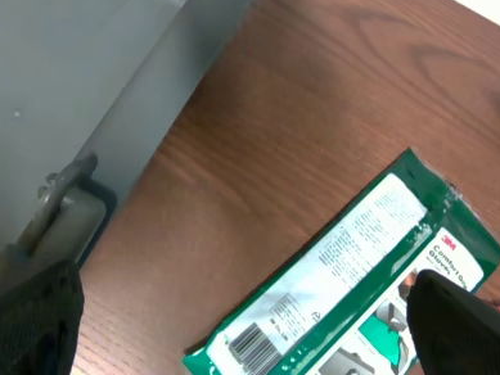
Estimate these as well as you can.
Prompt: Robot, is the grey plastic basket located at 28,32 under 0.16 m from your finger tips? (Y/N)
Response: N

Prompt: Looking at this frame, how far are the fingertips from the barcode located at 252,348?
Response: That's about 28.5 cm.

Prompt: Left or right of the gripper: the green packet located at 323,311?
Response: That's right.

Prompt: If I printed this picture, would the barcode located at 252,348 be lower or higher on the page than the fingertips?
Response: The barcode located at 252,348 is lower in the picture.

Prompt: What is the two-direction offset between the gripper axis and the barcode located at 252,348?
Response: You'd move 1.1 cm right and 23.2 cm down.

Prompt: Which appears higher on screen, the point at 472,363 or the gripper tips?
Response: The gripper tips are higher in the image.

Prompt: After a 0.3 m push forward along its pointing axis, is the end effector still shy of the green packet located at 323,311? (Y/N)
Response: N

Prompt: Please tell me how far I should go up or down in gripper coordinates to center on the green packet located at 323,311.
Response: You'd move 21.7 cm down.

